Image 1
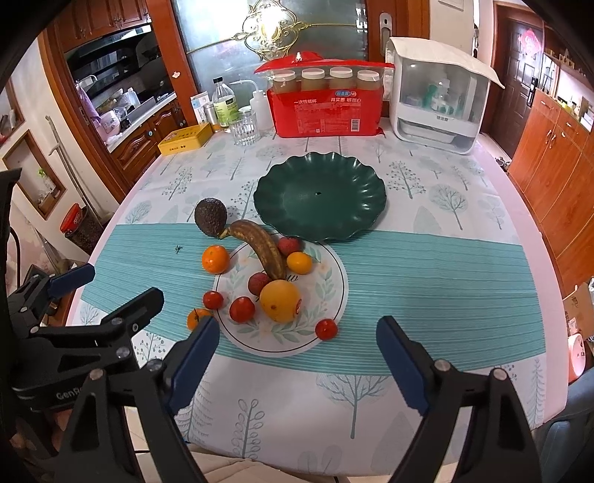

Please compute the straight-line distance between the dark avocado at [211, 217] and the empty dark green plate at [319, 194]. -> It's about 8.0 inches.
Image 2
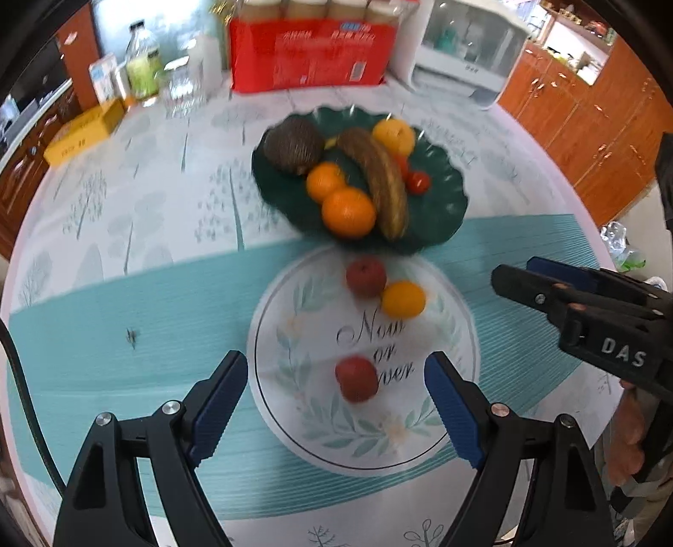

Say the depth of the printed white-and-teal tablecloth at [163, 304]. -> Maybe 7.7 inches.
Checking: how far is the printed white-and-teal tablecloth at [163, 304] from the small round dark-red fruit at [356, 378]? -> I'd say 6.9 inches.
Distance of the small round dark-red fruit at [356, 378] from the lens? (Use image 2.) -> It's 6.6 inches away.
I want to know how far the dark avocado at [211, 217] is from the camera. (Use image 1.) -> Around 14.3 inches.
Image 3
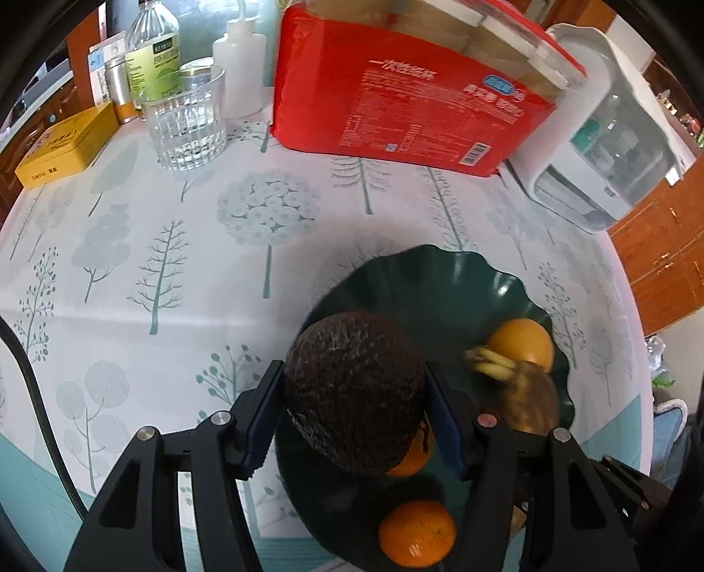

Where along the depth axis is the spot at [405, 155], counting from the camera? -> It's roughly 10.1 inches from the lens.
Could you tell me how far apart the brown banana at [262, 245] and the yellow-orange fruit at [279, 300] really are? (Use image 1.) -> Roughly 4.0 inches in a straight line.
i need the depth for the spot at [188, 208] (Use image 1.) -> Close to 18.0 inches.
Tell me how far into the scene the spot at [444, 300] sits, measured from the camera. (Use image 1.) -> It's about 11.2 inches away.
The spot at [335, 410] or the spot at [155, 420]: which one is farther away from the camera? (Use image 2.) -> It's the spot at [335, 410].
